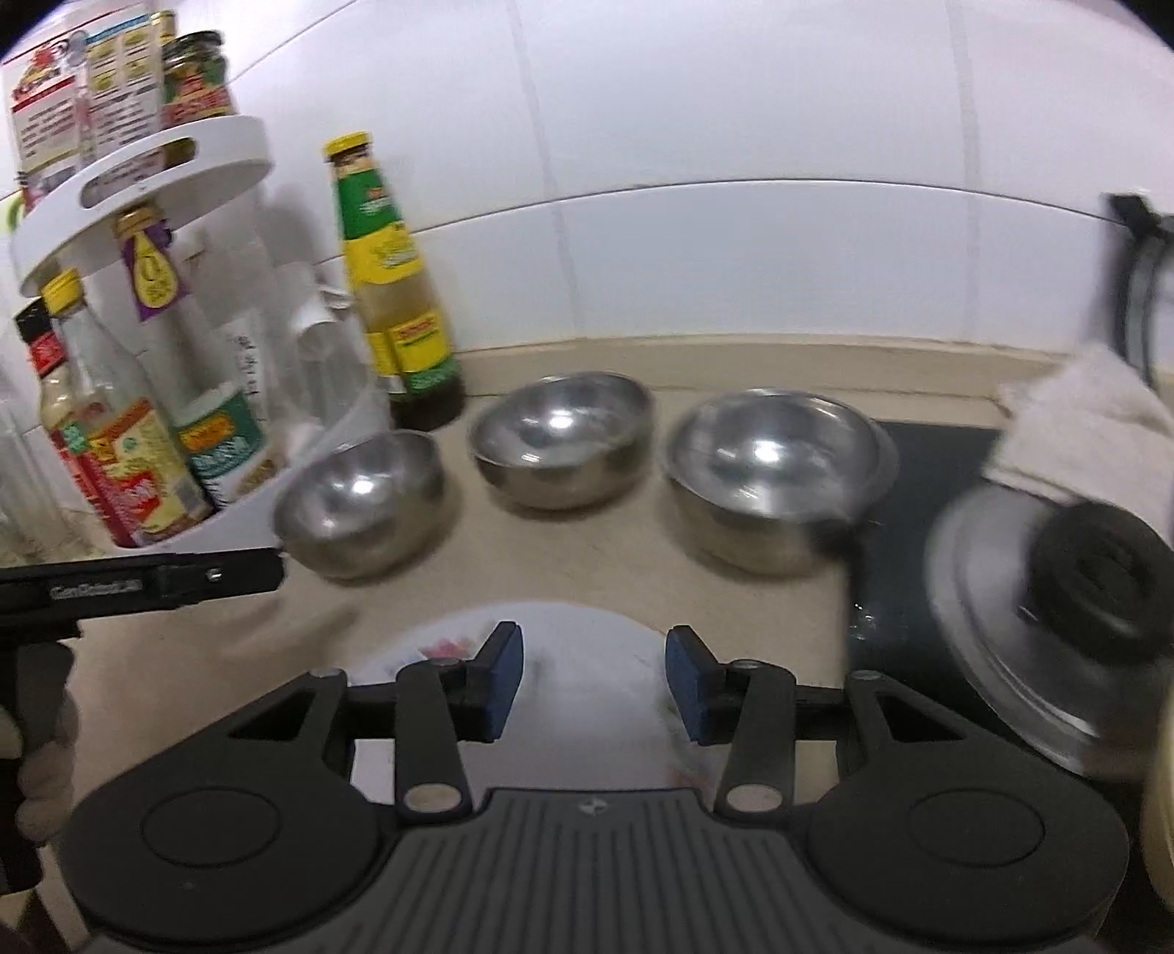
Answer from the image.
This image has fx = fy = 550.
true width of the top bowl seen at x=560, y=442:
10.1cm
